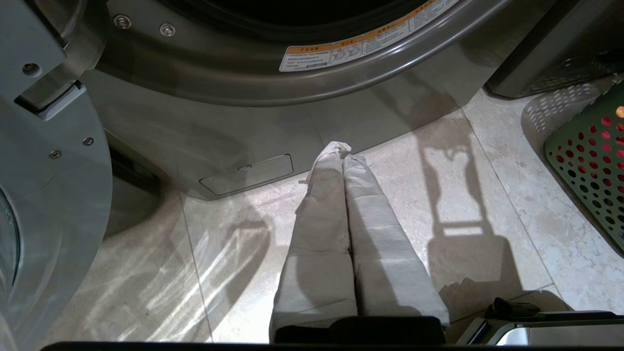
What's the depth to the spot at (463, 219)? Answer: 67.0 centimeters
Quick one: depth of the spot at (582, 258)? Answer: 64.4 centimeters
Note to self: check how much farther the spot at (561, 223) is from the camera than the spot at (58, 82). Answer: 46.5 centimeters
Compute the depth of the spot at (455, 61) in camera coordinates. Answer: 48.9 centimeters
From this vantage point, how far off is the spot at (523, 164)? Answer: 70.6 centimeters
The spot at (58, 82) to the spot at (582, 258), how far? Answer: 87.1 centimeters
What's the distance to the spot at (299, 145) from the camera position? Answer: 54.7 centimeters
